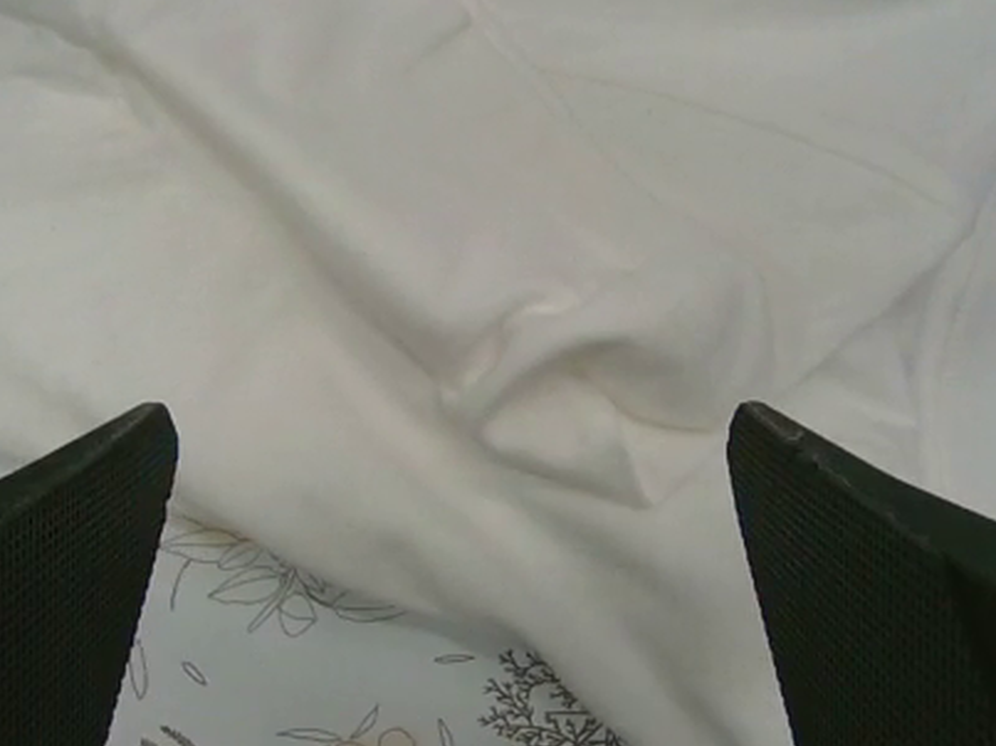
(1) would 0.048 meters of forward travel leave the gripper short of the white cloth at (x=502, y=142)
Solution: yes
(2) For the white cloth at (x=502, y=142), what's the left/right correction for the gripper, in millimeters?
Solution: right: 12
